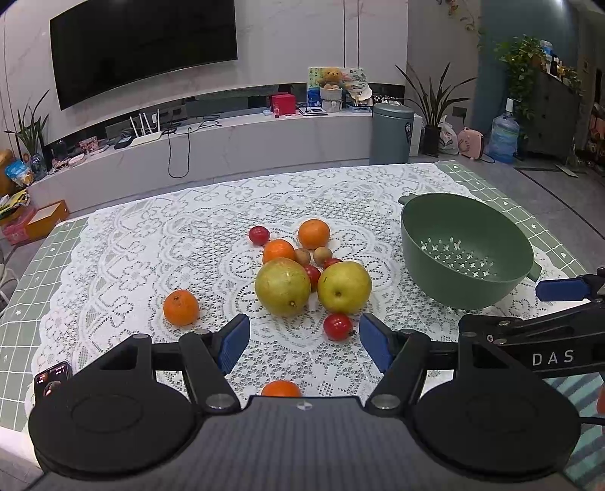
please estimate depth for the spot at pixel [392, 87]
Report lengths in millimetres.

1739 mm

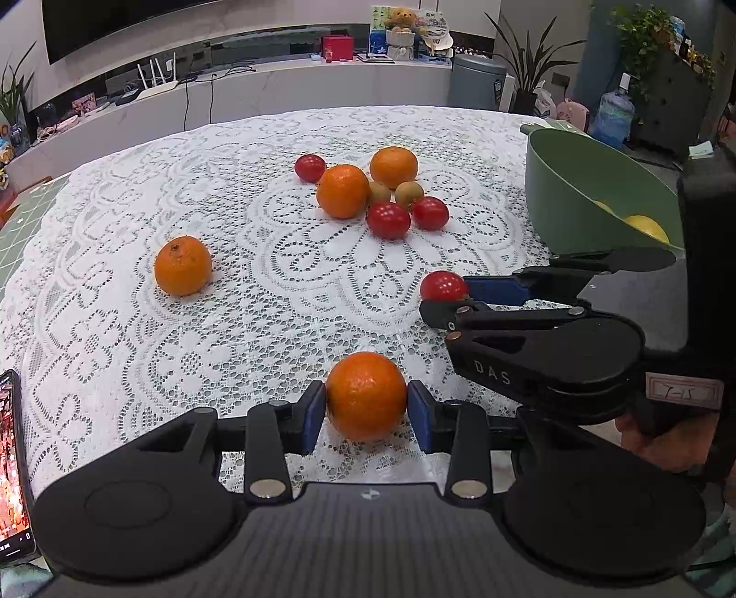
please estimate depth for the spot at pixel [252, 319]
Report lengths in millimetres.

221 mm

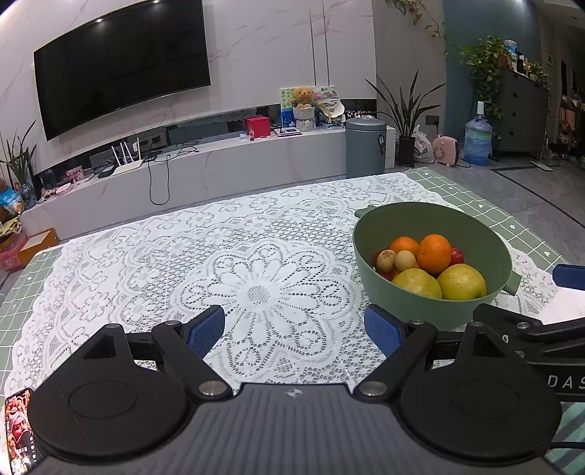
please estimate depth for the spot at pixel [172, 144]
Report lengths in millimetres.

1643 mm

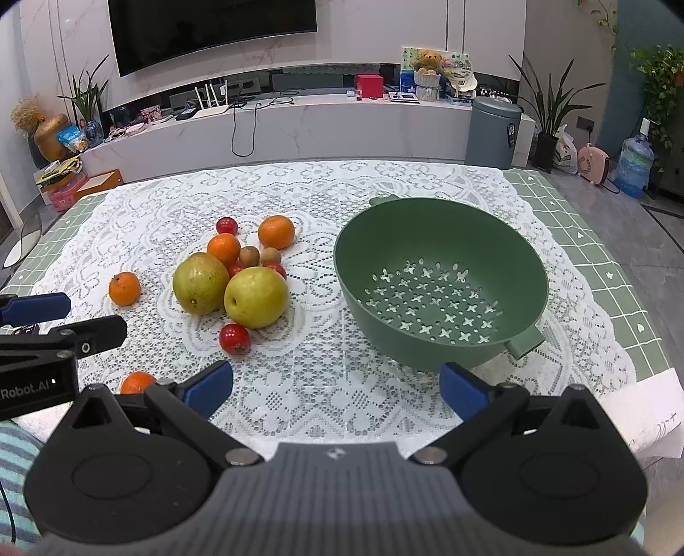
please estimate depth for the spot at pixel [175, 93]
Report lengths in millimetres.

1525 mm

